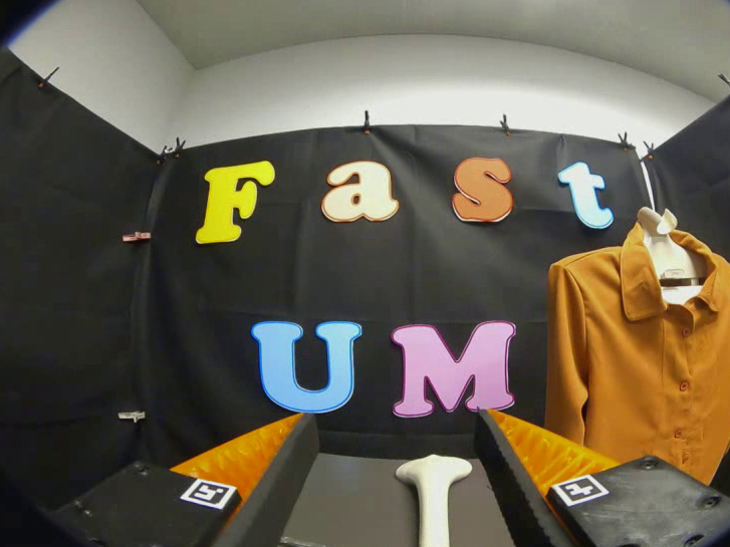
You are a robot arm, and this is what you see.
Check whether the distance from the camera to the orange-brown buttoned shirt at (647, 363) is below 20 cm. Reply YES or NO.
NO
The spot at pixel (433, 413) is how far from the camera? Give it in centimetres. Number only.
85.9
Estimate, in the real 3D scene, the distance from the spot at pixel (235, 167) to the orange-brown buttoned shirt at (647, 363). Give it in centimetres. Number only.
132.3
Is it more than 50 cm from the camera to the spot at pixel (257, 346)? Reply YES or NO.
YES
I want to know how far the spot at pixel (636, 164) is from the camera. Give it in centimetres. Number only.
94.6
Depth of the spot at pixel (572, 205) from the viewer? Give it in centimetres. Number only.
93.2
